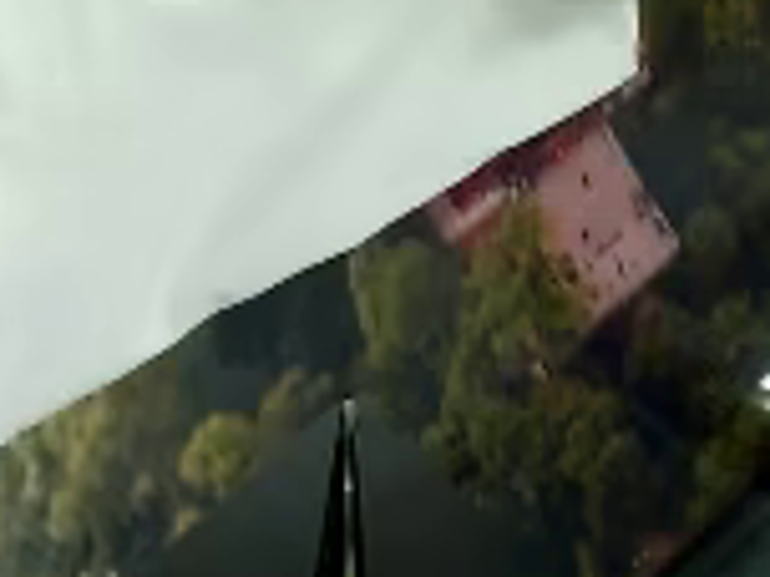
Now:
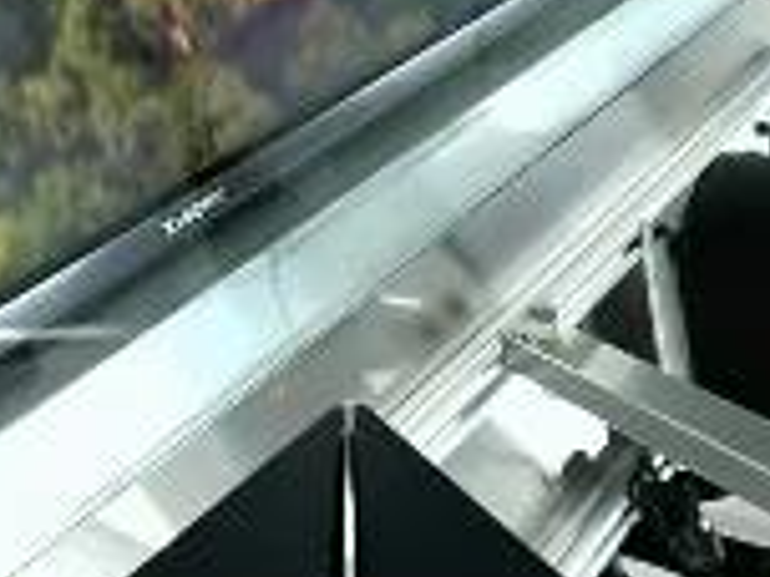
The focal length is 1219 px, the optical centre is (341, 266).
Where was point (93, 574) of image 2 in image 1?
out of view
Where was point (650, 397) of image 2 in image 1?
out of view
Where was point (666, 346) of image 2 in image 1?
out of view
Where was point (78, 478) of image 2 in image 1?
out of view
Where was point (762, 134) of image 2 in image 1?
out of view
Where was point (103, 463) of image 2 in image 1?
out of view
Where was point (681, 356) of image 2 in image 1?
out of view
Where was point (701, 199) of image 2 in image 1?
out of view
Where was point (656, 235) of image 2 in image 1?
out of view
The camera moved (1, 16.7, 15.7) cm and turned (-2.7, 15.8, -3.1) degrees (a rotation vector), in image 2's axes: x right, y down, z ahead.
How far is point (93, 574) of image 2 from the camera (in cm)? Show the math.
Same point in image 1: out of view, so can't triangulate
Depth by eye ≈ 37.7 cm
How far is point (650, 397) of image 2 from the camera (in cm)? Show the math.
Same point in image 1: out of view, so can't triangulate
Depth by eye ≈ 45.1 cm
